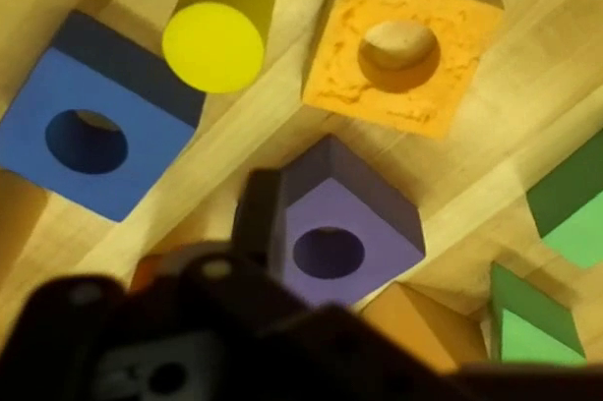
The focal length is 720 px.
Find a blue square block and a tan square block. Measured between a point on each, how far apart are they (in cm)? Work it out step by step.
Blue square block: pixel (152, 146), depth: about 33.8 cm
Tan square block: pixel (457, 51), depth: about 32.9 cm
Gap across the image: about 14.8 cm
Depth gap = 33.8 - 32.9 = 0.9 cm
Total distance = sqrt(gap across the image^2 + depth gap^2) = sqrt(14.8^2 + 0.9^2) = 14.8 cm
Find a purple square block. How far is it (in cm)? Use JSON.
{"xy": [383, 245], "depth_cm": 37.4}
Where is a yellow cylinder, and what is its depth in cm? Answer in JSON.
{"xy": [222, 17], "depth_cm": 26.1}
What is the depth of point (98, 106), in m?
0.33
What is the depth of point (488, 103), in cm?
37.1
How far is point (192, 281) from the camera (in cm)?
11.0
